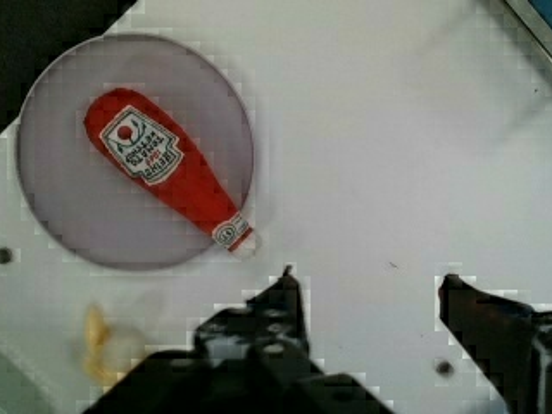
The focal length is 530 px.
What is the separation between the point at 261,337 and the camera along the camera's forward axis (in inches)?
4.58

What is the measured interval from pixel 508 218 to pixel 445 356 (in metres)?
0.16

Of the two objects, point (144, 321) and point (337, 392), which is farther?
point (144, 321)

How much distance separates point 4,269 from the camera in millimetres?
561

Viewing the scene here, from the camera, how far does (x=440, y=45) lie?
22.77 inches

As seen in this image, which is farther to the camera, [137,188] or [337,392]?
[137,188]

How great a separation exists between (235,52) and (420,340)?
0.37 meters

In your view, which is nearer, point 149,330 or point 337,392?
point 337,392

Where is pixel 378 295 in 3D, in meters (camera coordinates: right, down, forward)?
(0.110, 0.096, 0.574)

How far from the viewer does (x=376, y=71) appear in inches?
22.68

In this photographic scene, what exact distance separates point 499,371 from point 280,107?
0.46 m

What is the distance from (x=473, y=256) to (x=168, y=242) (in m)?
0.33

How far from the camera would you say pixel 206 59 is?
1.829ft

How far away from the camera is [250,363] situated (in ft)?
0.35

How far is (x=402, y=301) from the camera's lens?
57.5 centimetres

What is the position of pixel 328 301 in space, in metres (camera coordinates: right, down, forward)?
(0.057, 0.102, 0.573)

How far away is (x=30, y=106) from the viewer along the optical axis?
521mm

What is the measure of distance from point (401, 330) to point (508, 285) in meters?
0.13

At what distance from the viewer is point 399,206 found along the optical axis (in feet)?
1.90

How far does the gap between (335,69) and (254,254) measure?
21.8 centimetres

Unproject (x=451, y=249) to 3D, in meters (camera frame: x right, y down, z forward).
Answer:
(0.190, 0.046, 0.578)
